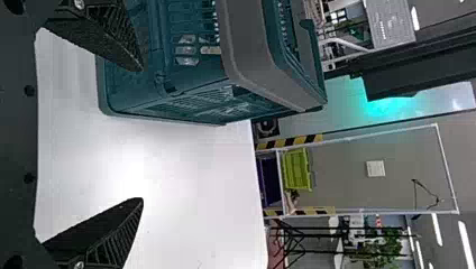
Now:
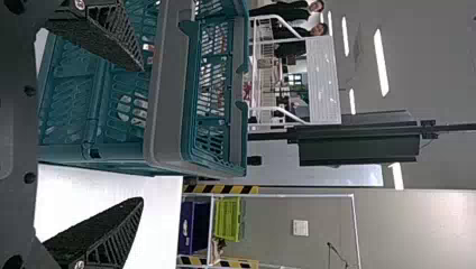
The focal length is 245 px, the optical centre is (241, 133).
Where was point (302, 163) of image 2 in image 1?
[371, 97]
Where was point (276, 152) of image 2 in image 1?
[336, 94]
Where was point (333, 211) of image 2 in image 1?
[413, 145]
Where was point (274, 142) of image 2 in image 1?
[332, 82]
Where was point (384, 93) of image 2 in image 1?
out of view
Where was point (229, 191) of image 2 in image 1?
[292, 143]
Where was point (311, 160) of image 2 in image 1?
[382, 92]
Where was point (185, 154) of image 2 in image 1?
[277, 54]
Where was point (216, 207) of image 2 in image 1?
[282, 161]
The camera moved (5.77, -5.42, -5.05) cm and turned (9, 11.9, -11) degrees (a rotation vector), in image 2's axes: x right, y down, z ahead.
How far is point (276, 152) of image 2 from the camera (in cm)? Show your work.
In image 1: (336, 94)
Lens distortion: small
Corrected for the turn = (336, 94) rotated by (-9, -11.9, 11) degrees = (282, 147)
Disparity in x = 282 - 276 = 6 px, too small to triangulate
Depth by eye ~ 235.7 cm
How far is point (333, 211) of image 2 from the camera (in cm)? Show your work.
In image 1: (413, 145)
Lens distortion: small
Corrected for the turn = (413, 145) rotated by (-9, -11.9, 11) degrees = (341, 206)
Disparity in x = 341 - 333 = 8 px, too small to triangulate
Depth by eye ~ 207.4 cm
